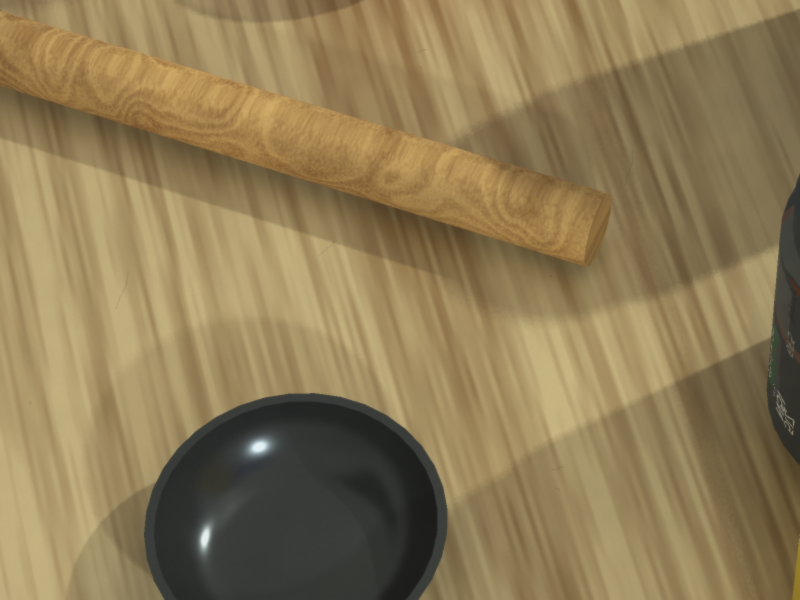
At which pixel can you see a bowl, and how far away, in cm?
(297, 506), 87.5 cm

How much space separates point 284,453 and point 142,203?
4.59 inches

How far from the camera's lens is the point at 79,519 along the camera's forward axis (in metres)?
0.882

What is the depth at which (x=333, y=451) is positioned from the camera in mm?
879

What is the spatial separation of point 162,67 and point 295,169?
0.192ft

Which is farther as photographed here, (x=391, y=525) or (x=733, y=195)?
(x=733, y=195)

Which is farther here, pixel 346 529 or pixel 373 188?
pixel 373 188

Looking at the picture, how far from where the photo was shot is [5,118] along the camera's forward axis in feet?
3.188

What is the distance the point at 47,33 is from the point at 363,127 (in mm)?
117

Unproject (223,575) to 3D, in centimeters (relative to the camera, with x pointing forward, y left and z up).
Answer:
(86.3, 5.4, -8.4)

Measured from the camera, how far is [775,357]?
852 millimetres

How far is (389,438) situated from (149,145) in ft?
0.513

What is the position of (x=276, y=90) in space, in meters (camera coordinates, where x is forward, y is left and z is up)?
(0.971, 0.042, 0.072)

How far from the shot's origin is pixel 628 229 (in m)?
0.930

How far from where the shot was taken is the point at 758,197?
0.933 meters

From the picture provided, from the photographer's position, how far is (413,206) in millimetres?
923

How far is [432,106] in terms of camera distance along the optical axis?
963 mm
